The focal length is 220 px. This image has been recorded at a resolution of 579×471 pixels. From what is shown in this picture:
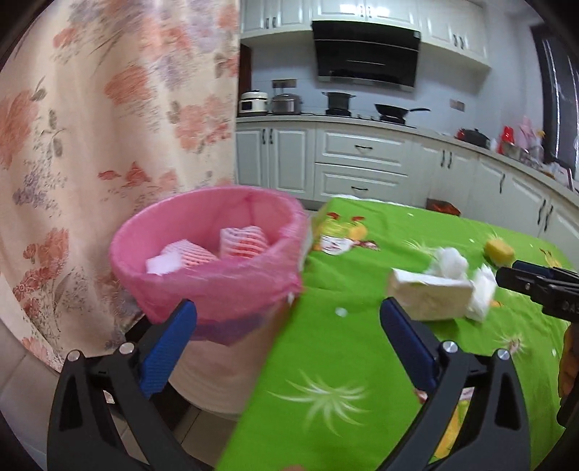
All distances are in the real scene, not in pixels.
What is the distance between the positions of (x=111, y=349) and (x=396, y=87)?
7.992 feet

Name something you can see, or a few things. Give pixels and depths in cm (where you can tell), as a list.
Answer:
- yellow sponge [499, 252]
- tissue pack [431, 295]: 19.4 cm
- table [362, 344]: 18.9 cm
- bin [208, 254]: 32.5 cm

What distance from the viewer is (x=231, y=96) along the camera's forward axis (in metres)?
0.510

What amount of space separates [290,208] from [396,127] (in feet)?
4.935

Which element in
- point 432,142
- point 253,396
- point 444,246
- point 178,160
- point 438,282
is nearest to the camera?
point 253,396

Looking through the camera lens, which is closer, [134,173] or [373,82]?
[134,173]

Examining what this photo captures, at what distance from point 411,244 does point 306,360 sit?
0.858 feet

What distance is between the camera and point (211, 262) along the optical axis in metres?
0.158

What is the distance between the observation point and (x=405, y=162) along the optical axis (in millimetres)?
1436

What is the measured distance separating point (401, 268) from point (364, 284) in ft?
0.229

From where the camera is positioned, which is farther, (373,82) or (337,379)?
(373,82)

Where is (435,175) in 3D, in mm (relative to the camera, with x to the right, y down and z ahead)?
(1121, -484, 1392)

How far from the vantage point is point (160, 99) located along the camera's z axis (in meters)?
0.289

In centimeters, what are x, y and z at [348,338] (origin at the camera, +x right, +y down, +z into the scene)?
(5.8, 9.7, 19.8)

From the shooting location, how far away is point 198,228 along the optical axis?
36.2cm

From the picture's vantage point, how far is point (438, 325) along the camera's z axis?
7.61 inches

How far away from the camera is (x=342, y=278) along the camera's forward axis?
0.884 ft

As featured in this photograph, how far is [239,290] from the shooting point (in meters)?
0.165
